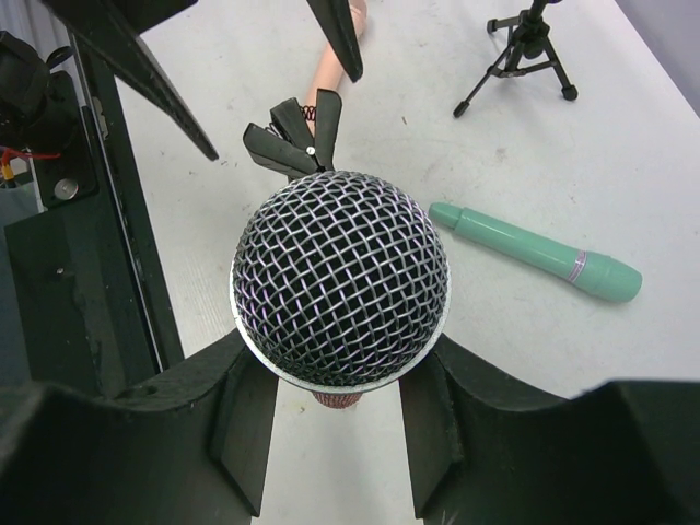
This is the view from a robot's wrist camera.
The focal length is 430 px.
**Question:** Distance of the spot at <363, 255> from the lens? Say it as you would aloud.
**Answer:** Ninety millimetres

**Question:** What depth would a depth sensor at the camera report for the spot at <31, 254>? Say it as you would aloud.
**Answer:** Five hundred eighteen millimetres

**Question:** distance from camera to the spot at <127, 135>? Say it as you would aloud.
**Answer:** Five hundred sixty-eight millimetres

**Question:** Compare the depth of the spot at <439, 318> and the spot at <81, 62>. Which is farther?
**Answer:** The spot at <81, 62>

